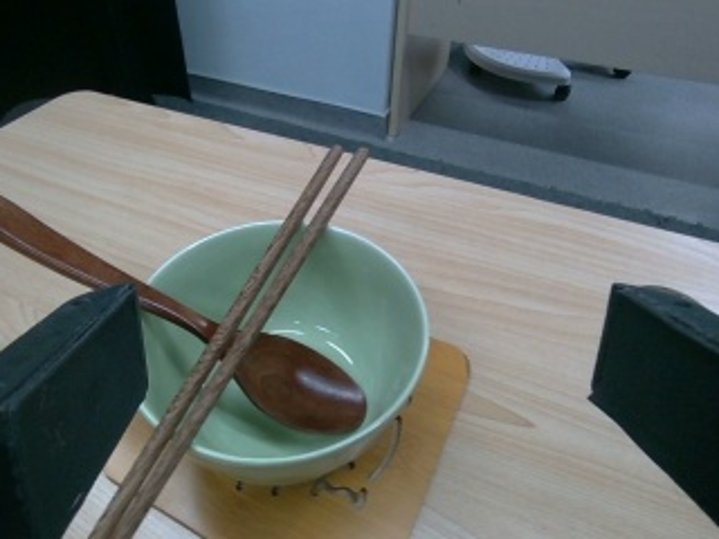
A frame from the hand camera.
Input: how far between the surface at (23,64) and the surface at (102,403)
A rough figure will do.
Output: 169 centimeters
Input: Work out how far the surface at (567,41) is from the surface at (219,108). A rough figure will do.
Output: 109 centimeters
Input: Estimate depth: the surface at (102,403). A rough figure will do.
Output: 7 centimeters
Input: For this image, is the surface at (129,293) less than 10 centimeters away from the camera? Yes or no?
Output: yes
